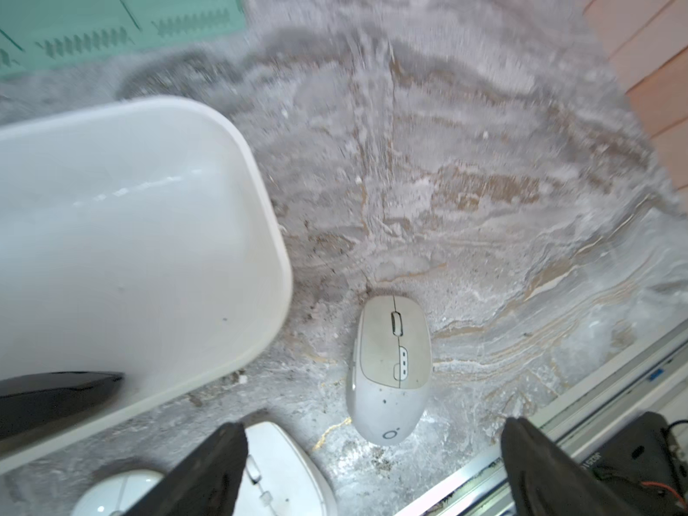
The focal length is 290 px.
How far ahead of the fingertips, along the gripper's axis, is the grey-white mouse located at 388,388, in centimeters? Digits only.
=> 9
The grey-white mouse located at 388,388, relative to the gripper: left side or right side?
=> right
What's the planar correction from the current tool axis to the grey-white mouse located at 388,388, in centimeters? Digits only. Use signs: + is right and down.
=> (1, 8)
